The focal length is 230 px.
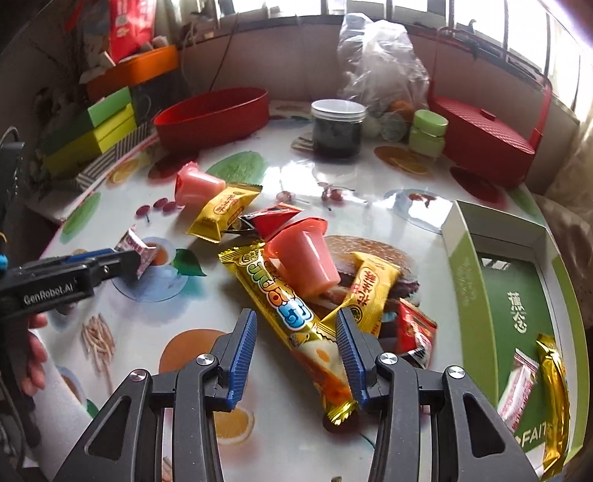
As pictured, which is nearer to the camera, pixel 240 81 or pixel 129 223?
pixel 129 223

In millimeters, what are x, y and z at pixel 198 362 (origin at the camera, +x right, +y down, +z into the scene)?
(-36, 44, 71)

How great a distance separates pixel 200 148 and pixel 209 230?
0.205 metres

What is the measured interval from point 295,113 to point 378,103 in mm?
172

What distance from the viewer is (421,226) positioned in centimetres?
19.6

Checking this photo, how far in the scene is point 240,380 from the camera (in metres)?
0.073

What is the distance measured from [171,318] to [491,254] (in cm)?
28.7

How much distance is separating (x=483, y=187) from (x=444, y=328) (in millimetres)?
240

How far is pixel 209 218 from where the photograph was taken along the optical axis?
0.186 meters

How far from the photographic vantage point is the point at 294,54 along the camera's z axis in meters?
0.409

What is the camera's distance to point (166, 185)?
0.264 metres

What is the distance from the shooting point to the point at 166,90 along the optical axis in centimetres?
47.2

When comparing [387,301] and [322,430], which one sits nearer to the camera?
[322,430]

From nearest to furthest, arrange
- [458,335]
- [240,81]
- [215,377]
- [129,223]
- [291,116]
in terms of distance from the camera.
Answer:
[215,377] → [458,335] → [129,223] → [291,116] → [240,81]

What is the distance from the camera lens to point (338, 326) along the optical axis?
105 millimetres

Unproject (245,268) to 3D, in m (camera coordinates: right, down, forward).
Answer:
(-0.034, 0.018, 0.150)

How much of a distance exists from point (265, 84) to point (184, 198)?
44.0cm

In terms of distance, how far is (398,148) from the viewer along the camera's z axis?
11.89 inches

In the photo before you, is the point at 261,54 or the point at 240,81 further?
the point at 240,81

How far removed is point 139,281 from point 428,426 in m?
0.246

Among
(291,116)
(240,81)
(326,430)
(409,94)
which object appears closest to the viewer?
(326,430)

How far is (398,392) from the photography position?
0.055 metres

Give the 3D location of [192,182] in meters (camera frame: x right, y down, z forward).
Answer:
(-0.100, -0.058, 0.205)
